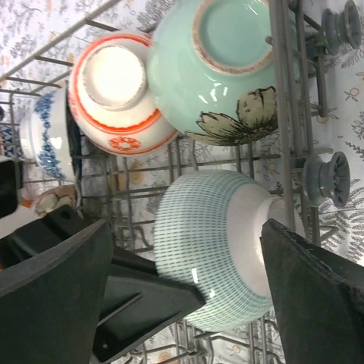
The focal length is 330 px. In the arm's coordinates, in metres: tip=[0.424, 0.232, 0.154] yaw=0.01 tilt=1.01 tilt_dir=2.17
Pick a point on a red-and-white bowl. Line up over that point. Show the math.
Red-and-white bowl: at (117, 91)
Where the gripper would land: (251, 210)
Gap right in the image ≈ -0.112 m
Gap up in the image ≈ 0.081 m
Image right, in the arm's axes = (cos(yaw), sin(yaw)) = (cos(0.01), sin(0.01)) = (1.000, 0.010)
Image up, in the arm's axes = (-sin(yaw), cos(yaw)) = (-0.010, 1.000)
Move = gap right * image right + gap up * image up = -0.112 * (1.000, 0.010) + 0.081 * (-0.010, 1.000) = (-0.113, 0.080) m
Goal = tip + move = (0.424, 0.232) + (-0.113, 0.080) = (0.311, 0.312) m
Distance to move = sqrt((-0.113)^2 + 0.080^2) = 0.138 m
Already lined up (within 0.02 m)? 0.138 >= 0.02, so no
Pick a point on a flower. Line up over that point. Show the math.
Flower: at (248, 119)
Where the gripper would land: (251, 210)
Gap right in the image ≈ -0.018 m
Gap up in the image ≈ 0.055 m
Image right, in the arm's axes = (cos(yaw), sin(yaw)) = (cos(0.01), sin(0.01)) = (1.000, 0.010)
Image up, in the arm's axes = (-sin(yaw), cos(yaw)) = (-0.010, 1.000)
Move = gap right * image right + gap up * image up = -0.018 * (1.000, 0.010) + 0.055 * (-0.010, 1.000) = (-0.019, 0.055) m
Goal = tip + move = (0.424, 0.232) + (-0.019, 0.055) = (0.405, 0.287) m
Distance to move = sqrt((-0.019)^2 + 0.055^2) = 0.058 m
Already lined up (within 0.02 m)? 0.058 >= 0.02, so no
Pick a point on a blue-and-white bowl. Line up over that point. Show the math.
Blue-and-white bowl: at (45, 136)
Where the gripper would land: (251, 210)
Gap right in the image ≈ -0.249 m
Gap up in the image ≈ 0.052 m
Image right, in the arm's axes = (cos(yaw), sin(yaw)) = (cos(0.01), sin(0.01)) = (1.000, 0.010)
Image up, in the arm's axes = (-sin(yaw), cos(yaw)) = (-0.010, 1.000)
Move = gap right * image right + gap up * image up = -0.249 * (1.000, 0.010) + 0.052 * (-0.010, 1.000) = (-0.250, 0.050) m
Goal = tip + move = (0.424, 0.232) + (-0.250, 0.050) = (0.174, 0.282) m
Distance to move = sqrt((-0.250)^2 + 0.050^2) = 0.255 m
Already lined up (within 0.02 m)? 0.255 >= 0.02, so no
